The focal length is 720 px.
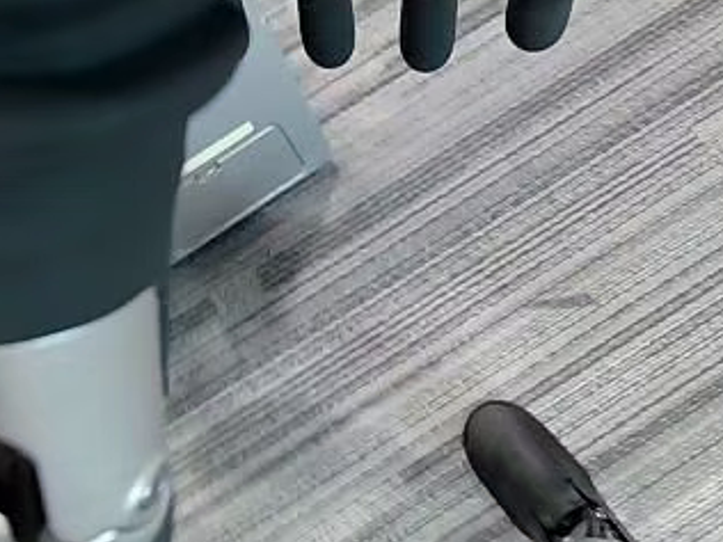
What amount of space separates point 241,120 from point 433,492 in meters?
0.342

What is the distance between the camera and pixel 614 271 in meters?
0.616

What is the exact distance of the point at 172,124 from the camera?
0.206ft

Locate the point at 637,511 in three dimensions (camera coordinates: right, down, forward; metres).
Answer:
(0.212, 0.184, 0.573)

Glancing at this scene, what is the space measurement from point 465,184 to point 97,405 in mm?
601

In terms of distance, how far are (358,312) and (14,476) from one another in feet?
1.852

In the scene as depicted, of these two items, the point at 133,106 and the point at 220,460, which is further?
the point at 220,460

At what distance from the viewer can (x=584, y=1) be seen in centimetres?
69.1

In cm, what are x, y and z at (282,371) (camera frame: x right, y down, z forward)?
(-6.9, 8.7, 63.1)

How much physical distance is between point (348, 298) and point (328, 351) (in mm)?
49

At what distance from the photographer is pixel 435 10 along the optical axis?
16.9 centimetres

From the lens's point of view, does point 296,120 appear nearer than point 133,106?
No

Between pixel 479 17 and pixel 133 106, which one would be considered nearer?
pixel 133 106

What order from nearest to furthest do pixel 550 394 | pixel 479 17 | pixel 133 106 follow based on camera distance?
1. pixel 133 106
2. pixel 550 394
3. pixel 479 17

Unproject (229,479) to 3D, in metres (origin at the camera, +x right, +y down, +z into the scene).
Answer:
(-0.110, 0.174, 0.617)

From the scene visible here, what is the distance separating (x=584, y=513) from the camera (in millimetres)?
526

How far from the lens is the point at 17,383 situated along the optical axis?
65 mm

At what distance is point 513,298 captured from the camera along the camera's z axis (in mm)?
621

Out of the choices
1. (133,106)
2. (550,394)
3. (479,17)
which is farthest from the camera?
(479,17)

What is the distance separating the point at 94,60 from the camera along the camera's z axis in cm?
5.1

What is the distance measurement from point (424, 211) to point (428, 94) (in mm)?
120

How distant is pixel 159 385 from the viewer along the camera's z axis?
0.081 metres

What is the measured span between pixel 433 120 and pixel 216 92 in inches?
24.68
